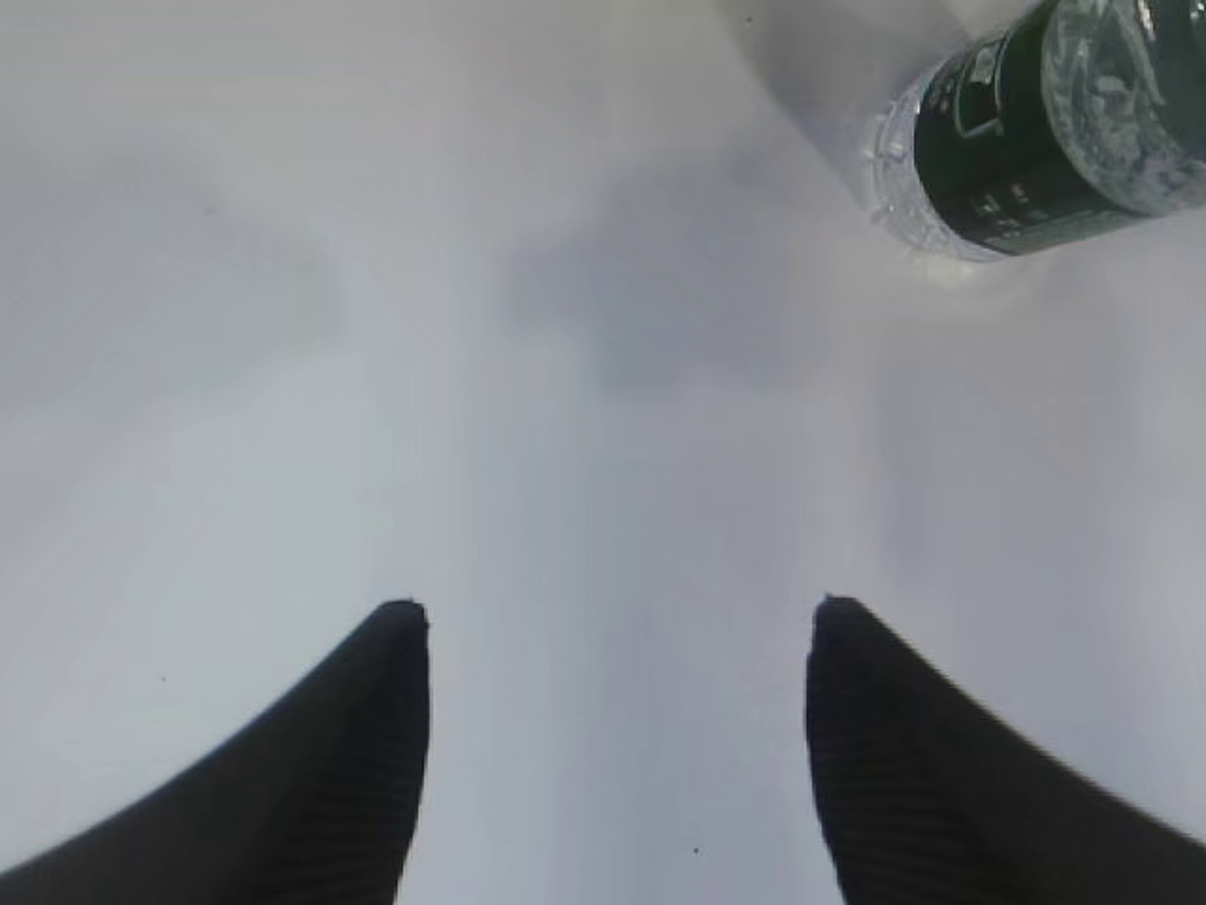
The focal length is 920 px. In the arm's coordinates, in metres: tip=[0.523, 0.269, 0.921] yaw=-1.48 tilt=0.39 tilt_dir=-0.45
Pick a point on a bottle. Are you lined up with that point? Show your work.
Bottle: pixel (1058, 132)
Going straight down, the gripper lands at: (513, 520)
Offset right in the image ~ 0.100 m
Offset up in the image ~ 0.088 m
Image right, in the arm's axes = (cos(yaw), sin(yaw)) = (cos(-1.48), sin(-1.48)) = (0.091, -0.996)
Image up, in the arm's axes = (-sin(yaw), cos(yaw)) = (0.996, 0.091)
Move = offset right * image right + offset up * image up = 0.100 * (0.091, -0.996) + 0.088 * (0.996, 0.091) = (0.097, -0.092) m
Target = tip + move = (0.523, 0.269) + (0.097, -0.092) = (0.620, 0.177) m
Length of the move = sqrt(0.097**2 + (-0.092)**2) = 0.134 m
Lined up (within 0.02 m)? 0.134 >= 0.02, so no
